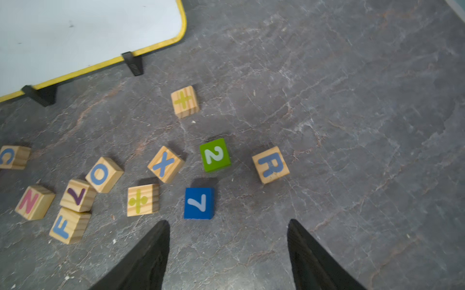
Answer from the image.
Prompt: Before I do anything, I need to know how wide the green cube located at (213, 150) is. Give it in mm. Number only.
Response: 30

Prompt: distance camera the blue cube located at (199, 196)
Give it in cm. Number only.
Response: 17.3

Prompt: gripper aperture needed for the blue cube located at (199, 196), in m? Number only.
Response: 0.031

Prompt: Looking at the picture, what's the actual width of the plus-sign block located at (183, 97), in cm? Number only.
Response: 3.1

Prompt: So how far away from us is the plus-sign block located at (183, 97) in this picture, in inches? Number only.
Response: 8.2

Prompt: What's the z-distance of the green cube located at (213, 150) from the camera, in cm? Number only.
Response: 18.3

